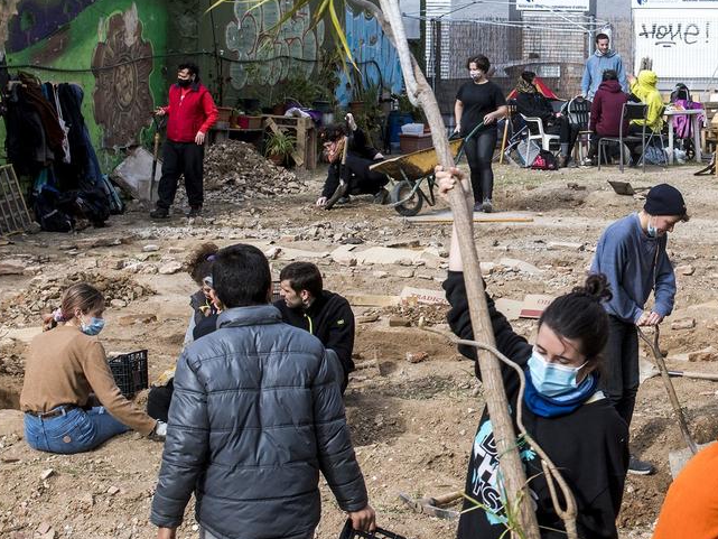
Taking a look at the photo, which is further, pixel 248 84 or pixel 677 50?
pixel 677 50

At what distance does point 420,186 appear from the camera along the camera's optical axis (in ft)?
64.2

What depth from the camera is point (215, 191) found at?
21.0 metres

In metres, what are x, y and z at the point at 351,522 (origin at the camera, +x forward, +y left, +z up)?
(5.58, 0.02, -0.76)

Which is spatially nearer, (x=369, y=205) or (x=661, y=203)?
(x=661, y=203)

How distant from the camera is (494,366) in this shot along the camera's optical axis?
15.7ft

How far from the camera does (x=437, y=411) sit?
9.78 metres

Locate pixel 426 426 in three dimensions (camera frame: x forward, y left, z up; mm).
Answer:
(9557, -347, -806)

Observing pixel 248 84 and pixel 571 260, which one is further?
pixel 248 84

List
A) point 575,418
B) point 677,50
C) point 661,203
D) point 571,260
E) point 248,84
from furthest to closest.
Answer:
point 677,50
point 248,84
point 571,260
point 661,203
point 575,418

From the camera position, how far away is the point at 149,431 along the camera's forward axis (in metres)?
9.31

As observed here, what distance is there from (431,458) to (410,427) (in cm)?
54

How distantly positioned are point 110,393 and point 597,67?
17974 mm

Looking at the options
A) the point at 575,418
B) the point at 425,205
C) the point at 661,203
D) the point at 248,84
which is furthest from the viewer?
the point at 248,84

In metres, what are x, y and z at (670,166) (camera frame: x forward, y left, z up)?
(25.41, -4.30, 1.43)

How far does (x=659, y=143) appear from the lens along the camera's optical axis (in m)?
26.0

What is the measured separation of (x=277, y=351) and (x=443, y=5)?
3342 cm

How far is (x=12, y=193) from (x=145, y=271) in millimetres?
3457

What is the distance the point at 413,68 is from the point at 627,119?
67.5ft

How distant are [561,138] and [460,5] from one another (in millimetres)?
14018

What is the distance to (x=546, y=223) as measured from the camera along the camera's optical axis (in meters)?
18.2

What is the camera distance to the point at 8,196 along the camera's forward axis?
1795cm

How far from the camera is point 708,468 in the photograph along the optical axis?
581cm
